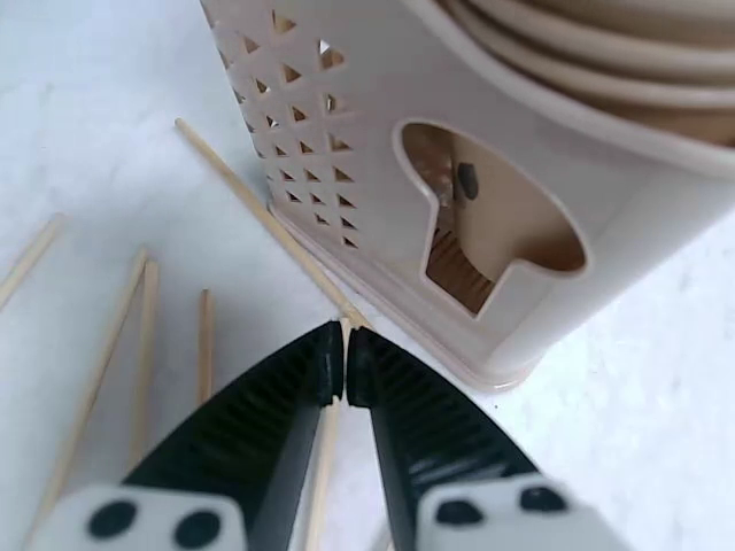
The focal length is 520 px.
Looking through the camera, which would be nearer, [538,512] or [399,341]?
[538,512]

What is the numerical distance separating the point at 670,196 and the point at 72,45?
12.92 inches

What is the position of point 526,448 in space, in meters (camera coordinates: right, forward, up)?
(0.058, 0.202, -0.067)

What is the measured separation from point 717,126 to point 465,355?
0.137m

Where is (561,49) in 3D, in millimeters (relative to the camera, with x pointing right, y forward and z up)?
(25, 73, 32)

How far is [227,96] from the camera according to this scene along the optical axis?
27.6 cm

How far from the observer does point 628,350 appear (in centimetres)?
21.8

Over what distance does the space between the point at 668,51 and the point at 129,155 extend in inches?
10.06

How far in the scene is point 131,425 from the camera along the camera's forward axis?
20.5 cm

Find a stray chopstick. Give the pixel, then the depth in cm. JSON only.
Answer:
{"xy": [263, 219], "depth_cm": 24.0}

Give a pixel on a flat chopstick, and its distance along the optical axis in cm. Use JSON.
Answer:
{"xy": [326, 448], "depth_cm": 20.2}

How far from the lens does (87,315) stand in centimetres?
22.4

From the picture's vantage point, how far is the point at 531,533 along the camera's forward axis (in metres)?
0.070

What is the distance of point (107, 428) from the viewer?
20.4cm

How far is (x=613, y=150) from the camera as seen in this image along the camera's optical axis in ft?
0.259

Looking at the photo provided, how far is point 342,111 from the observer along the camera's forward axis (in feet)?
0.424

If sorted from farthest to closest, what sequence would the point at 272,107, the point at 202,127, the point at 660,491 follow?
the point at 202,127 → the point at 660,491 → the point at 272,107

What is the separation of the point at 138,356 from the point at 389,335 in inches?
4.13

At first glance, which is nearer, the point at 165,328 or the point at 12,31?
the point at 165,328
